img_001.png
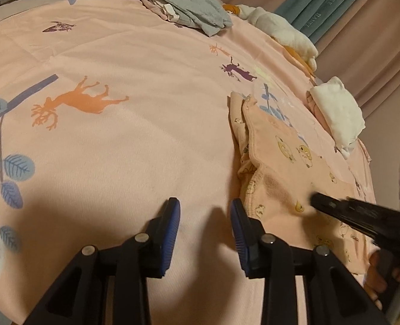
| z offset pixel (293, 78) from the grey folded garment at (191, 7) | 171 millimeters. |
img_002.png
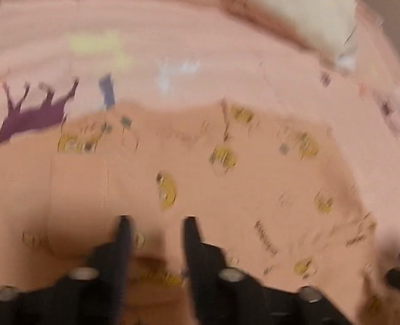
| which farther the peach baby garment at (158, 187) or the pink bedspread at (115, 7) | The pink bedspread. |
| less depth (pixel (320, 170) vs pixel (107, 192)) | Pixel (107, 192). |
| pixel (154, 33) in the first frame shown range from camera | 253 millimeters. |
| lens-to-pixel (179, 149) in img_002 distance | 230 millimeters. |
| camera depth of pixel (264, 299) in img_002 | 68 millimeters. |
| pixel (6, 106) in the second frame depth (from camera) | 195 millimeters. |
